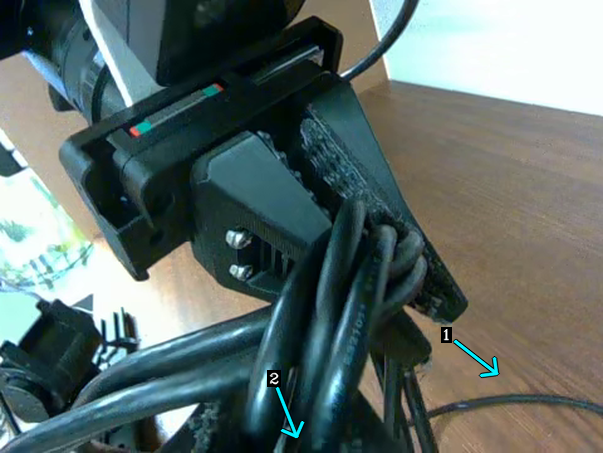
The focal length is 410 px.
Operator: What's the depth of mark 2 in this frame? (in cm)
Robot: 7
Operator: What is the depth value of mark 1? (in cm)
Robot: 36
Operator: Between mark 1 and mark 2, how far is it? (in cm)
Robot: 35
